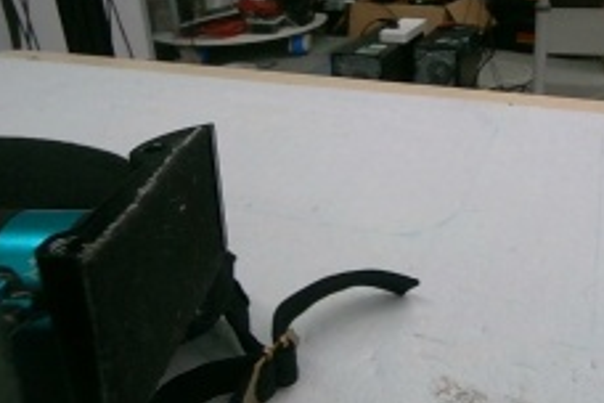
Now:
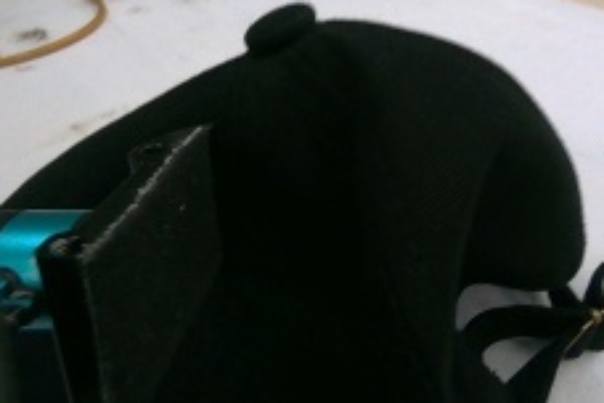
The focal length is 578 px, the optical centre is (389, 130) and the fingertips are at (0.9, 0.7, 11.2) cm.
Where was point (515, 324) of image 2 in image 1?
[205, 385]
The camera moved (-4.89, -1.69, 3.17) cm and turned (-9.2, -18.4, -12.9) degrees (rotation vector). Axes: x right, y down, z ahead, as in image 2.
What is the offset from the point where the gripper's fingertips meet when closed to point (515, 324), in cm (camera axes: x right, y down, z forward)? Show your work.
Match in image 1: (205, 385)
Lens distortion: small
Without the rotation = (205, 385) rotated by (9.2, 18.4, 12.9) degrees = (363, 248)
Parallax in x = 363 - 515 = -152 px
Pixels from centre = 363 - 389 = -26 px
Depth = (focal length * move right - pixels from centre * move ahead) / parallax = (578 * (-4.89) - (-26) * 3.17) / (-152) = (-2826.42 - (-82.42)) / (-152) = -2744 / (-152) = 18.1 cm
Right of the camera = (x - centre x) * depth / focal length = (515 - 389) * 18.1 / 578 = 3.9 cm
Down from the camera = (y - centre y) * depth / focal length = (324 - 130) * 18.1 / 578 = 6.1 cm
Offset = (right, down, depth) - fingertips = (3.9, 6.1, 18.1) - (0.9, 0.7, 11.2) = (3.0, 5.4, 6.9) cm
Between the fingers? no
